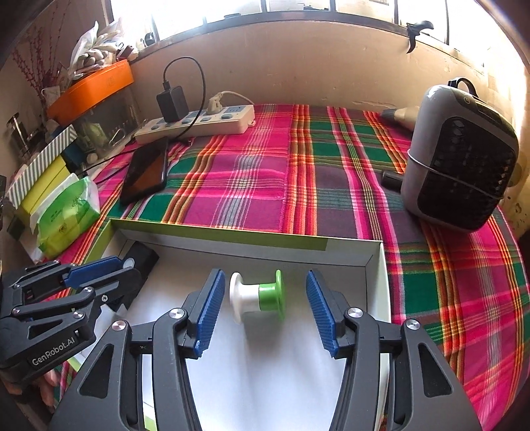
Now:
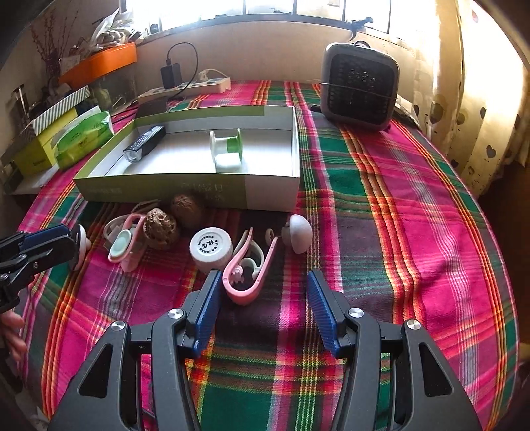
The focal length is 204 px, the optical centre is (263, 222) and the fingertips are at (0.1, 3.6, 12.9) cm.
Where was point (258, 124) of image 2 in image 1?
[313, 258]
